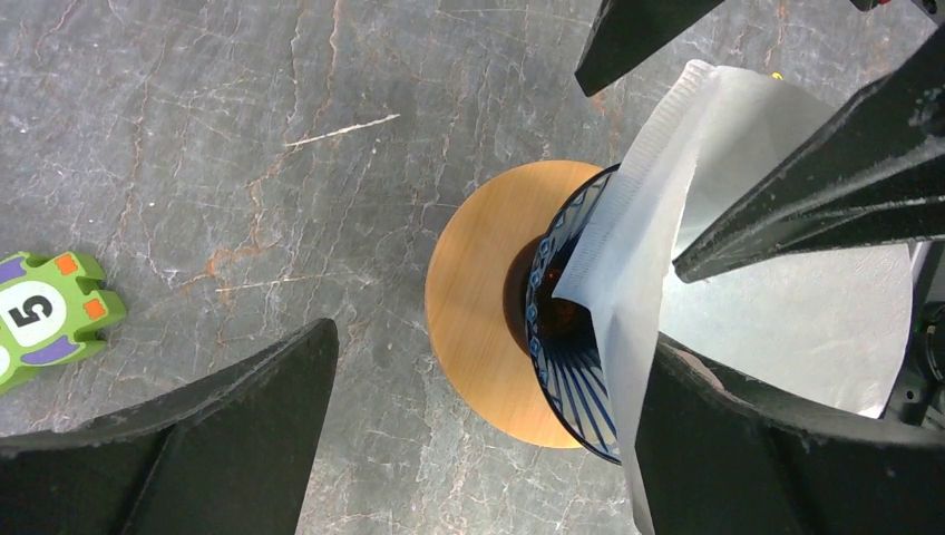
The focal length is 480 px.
Euclidean distance to the green owl block from fingertips - 21.1 centimeters.
